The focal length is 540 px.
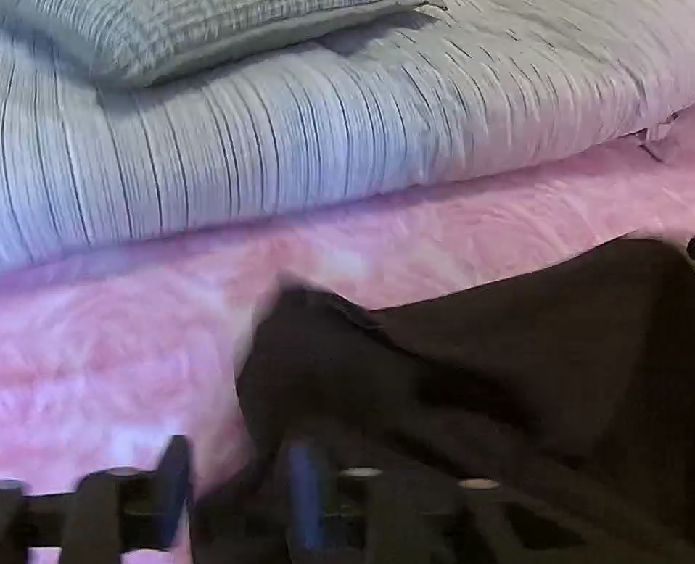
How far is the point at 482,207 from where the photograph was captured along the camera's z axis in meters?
0.51

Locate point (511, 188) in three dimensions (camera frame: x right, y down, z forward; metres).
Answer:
(0.172, -0.098, 0.543)

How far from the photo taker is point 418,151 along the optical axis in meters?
0.43

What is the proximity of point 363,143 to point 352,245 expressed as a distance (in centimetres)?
8.3

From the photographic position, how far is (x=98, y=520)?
2.93 inches

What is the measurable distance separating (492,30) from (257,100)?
0.918 ft

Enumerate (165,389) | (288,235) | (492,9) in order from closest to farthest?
(165,389)
(288,235)
(492,9)

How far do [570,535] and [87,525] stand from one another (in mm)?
80

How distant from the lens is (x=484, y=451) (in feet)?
0.82

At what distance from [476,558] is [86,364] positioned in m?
0.29

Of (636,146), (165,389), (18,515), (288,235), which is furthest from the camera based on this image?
(636,146)

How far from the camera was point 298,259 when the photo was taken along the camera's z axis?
0.41 m

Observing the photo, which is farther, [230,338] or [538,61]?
[538,61]

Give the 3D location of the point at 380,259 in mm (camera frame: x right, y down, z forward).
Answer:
(27, -19, 439)

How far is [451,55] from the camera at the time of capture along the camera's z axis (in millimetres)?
440

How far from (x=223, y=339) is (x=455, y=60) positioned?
307 millimetres

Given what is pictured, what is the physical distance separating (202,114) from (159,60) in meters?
0.05

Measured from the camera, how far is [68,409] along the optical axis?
280 mm

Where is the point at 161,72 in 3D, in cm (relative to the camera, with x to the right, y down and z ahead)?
(-12.0, -14.5, 33.2)

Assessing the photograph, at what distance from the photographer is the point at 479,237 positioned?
1.597 ft

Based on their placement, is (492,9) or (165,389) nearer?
(165,389)

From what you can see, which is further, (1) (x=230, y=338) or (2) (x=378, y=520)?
(1) (x=230, y=338)

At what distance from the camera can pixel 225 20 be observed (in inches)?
13.43
